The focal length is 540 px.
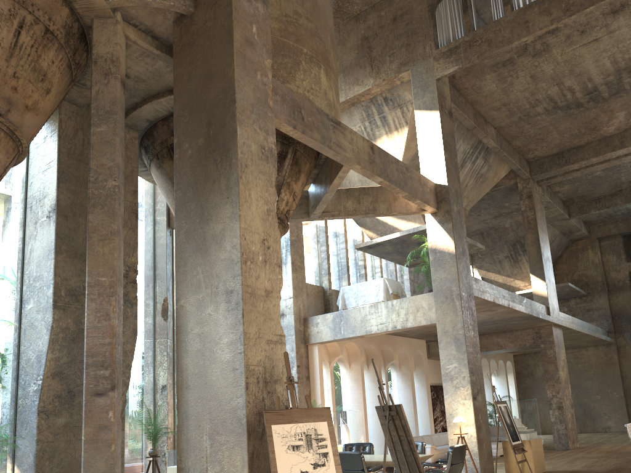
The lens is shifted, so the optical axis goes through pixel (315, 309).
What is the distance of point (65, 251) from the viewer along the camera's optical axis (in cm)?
777

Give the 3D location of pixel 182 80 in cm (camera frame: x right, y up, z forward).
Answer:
(-160, 276, 654)

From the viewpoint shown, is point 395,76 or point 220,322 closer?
point 220,322

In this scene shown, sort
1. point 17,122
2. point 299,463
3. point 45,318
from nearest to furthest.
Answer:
point 299,463 < point 17,122 < point 45,318

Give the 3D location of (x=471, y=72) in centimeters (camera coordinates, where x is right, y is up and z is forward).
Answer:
(377, 572, 1308)

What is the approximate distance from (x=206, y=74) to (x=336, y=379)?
5374 centimetres

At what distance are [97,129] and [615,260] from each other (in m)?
24.5

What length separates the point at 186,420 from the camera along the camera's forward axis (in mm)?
5773

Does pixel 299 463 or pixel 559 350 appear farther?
pixel 559 350

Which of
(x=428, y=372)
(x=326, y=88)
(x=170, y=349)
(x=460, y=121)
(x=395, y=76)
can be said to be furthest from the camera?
(x=428, y=372)

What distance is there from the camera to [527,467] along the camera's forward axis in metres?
10.9

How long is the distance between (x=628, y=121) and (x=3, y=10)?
16215 mm

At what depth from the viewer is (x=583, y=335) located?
67.5 ft

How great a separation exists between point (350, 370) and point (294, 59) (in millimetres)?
9266

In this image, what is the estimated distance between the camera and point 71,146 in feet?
26.6

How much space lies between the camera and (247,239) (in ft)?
18.5

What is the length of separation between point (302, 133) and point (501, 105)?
8.62 meters

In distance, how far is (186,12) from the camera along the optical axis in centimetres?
655

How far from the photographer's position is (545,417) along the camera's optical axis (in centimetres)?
2550

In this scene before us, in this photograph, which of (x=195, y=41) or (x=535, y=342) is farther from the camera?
(x=535, y=342)

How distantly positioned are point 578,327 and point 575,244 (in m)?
7.98

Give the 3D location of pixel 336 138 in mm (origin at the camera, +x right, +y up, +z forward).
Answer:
(354, 2859, 9028)

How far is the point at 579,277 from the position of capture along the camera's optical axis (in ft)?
82.9
